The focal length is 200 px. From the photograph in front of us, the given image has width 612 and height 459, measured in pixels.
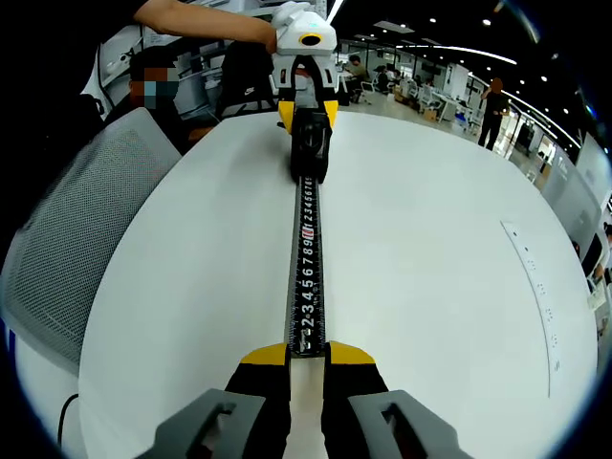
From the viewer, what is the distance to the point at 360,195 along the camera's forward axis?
23.4cm

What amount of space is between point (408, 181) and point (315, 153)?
5.70 inches

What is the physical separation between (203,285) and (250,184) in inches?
5.90

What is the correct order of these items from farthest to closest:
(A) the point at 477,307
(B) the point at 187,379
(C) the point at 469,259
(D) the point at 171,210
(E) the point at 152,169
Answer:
(E) the point at 152,169
(D) the point at 171,210
(C) the point at 469,259
(A) the point at 477,307
(B) the point at 187,379

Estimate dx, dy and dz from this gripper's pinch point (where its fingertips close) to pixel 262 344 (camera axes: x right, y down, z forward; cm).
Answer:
(-3.8, 1.1, 0.6)

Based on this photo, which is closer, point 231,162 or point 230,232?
point 230,232

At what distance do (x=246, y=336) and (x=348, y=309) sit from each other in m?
0.08

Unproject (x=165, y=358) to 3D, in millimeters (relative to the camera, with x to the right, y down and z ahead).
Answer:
(-117, 93, 115)

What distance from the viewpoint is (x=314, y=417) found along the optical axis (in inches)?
3.87

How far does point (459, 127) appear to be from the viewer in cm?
298.2

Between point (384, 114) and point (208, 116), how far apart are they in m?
3.12

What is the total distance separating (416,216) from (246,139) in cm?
35.1

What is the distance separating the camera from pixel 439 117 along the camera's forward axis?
2.92 m

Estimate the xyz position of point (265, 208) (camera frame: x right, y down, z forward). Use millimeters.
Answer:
(-48, -39, 219)

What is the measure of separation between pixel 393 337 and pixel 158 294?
0.689 feet

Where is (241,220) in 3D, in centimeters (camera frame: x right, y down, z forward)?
(-7.2, -2.5, 20.8)

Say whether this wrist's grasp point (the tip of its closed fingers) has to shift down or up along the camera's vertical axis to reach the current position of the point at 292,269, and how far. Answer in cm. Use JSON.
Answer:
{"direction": "up", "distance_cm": 4.1}

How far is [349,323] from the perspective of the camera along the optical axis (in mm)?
142

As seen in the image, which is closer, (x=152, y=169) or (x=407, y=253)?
(x=407, y=253)

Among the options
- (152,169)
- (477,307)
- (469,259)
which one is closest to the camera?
(477,307)

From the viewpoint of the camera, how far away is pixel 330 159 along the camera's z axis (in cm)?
29.2

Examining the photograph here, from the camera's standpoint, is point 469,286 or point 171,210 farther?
point 171,210

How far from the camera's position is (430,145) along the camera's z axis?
371mm

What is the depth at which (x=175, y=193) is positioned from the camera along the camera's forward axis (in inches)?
9.87

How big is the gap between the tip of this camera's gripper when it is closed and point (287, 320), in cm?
2.7

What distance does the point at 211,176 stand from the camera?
0.899 ft

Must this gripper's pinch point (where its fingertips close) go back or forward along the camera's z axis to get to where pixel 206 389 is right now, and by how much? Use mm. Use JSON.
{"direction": "back", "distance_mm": 21}
